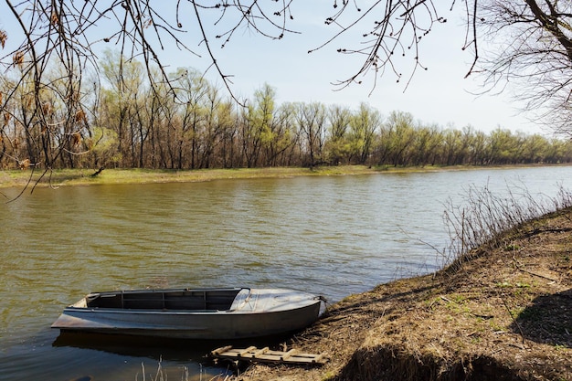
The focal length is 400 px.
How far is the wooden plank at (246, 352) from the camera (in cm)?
724.2
